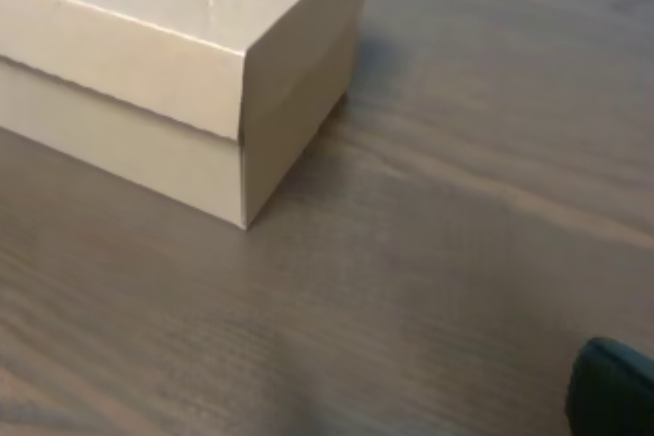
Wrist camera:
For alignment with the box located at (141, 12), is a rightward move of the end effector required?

no

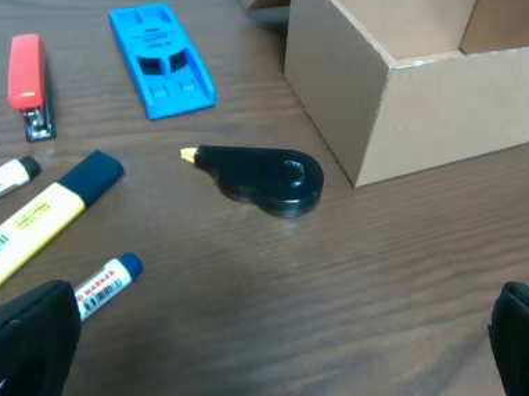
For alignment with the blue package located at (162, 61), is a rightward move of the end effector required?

no

